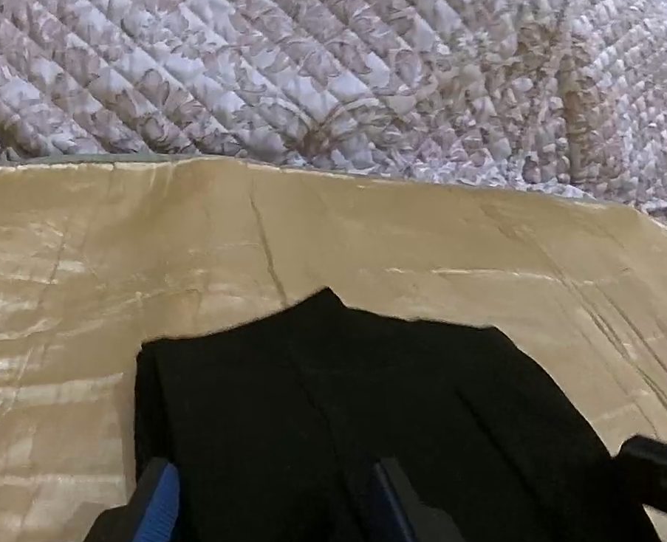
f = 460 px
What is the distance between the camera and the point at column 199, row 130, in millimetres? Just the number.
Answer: 430
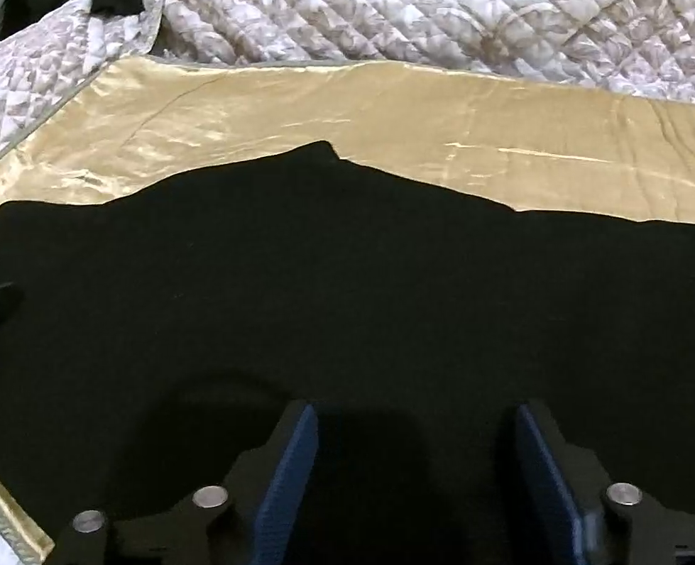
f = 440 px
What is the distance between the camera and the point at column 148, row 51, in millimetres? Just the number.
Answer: 511
